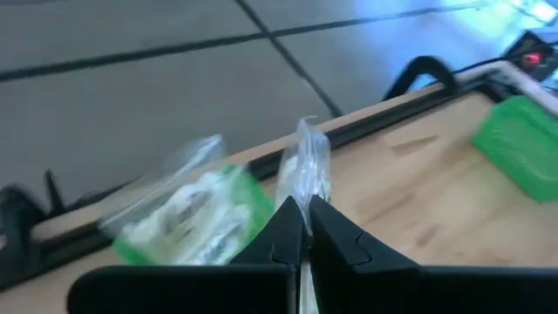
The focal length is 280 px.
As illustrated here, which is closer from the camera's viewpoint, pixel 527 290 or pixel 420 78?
pixel 527 290

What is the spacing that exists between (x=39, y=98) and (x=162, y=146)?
576 millimetres

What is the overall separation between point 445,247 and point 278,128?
119.7 centimetres

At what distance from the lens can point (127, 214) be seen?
245 millimetres

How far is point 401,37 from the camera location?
2360mm

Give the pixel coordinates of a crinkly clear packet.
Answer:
[307, 166]

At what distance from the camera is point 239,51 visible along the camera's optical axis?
1.788 meters

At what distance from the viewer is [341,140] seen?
14.55 inches

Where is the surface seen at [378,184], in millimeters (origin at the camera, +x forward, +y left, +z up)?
(354, -123, -31)

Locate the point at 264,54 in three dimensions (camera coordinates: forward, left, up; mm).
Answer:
(1828, 106, 682)

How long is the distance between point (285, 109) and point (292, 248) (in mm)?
1538

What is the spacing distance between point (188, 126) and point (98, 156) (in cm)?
39.0

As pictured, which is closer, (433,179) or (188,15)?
(433,179)

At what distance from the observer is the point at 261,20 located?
2.083 metres

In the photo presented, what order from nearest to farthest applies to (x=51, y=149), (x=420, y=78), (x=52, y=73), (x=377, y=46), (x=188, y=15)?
(x=420, y=78), (x=51, y=149), (x=52, y=73), (x=188, y=15), (x=377, y=46)

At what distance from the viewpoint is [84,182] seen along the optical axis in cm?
105.2

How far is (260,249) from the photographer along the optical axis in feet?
0.212

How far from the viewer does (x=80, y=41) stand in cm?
148.3
